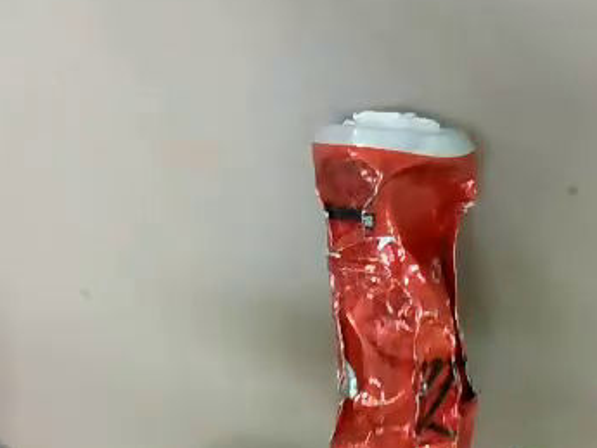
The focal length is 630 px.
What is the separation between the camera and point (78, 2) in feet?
0.748

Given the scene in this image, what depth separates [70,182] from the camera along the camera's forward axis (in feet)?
0.793

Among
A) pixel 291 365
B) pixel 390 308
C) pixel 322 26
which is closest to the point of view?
pixel 390 308

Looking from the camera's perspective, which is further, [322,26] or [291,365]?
[291,365]

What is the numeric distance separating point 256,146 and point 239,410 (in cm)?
10.9

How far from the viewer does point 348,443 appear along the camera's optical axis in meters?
0.201

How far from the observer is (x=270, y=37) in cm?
22.1

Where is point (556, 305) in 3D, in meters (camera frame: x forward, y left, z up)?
(0.222, -0.099, -0.030)

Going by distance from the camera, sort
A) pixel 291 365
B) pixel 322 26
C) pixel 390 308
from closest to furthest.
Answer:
1. pixel 390 308
2. pixel 322 26
3. pixel 291 365

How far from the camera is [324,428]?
245mm

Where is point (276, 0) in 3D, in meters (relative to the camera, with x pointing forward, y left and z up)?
(0.218, 0.009, 0.082)

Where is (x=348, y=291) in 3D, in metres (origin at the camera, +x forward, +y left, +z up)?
(0.200, -0.016, -0.022)

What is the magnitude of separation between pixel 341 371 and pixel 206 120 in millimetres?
104

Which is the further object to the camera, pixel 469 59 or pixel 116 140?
pixel 116 140

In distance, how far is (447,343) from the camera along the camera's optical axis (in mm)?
192

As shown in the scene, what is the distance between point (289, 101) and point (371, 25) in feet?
0.133

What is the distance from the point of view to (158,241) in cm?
24.0

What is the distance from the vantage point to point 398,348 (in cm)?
19.3

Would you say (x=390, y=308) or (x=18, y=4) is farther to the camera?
(x=18, y=4)

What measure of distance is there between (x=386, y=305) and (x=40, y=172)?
15.2 centimetres

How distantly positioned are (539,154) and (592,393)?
100 millimetres

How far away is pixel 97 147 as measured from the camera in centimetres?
23.7

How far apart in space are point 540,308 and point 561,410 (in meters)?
0.046
